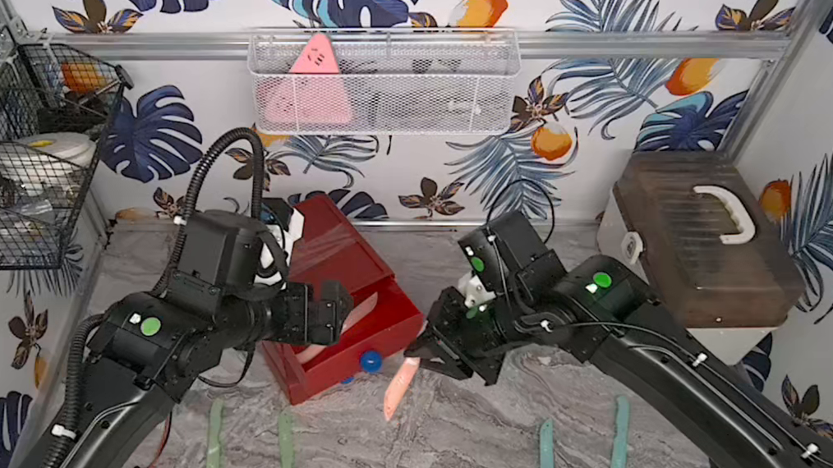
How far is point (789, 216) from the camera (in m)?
0.975
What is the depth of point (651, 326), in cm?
49.0
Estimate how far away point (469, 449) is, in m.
0.938
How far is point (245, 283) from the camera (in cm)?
53.6
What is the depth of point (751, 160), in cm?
109.3
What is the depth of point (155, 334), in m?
0.467
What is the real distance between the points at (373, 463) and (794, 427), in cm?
58.3
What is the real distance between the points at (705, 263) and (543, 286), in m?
0.557
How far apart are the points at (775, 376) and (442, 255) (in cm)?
59.9
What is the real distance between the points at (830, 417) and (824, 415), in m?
0.021
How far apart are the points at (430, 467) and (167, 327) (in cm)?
57.1
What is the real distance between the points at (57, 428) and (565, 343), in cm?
39.1
